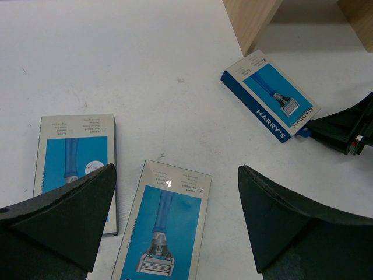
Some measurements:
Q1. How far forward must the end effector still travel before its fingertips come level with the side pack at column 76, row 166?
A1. around 10.4 centimeters

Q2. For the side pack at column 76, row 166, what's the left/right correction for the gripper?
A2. left 15.9 centimeters

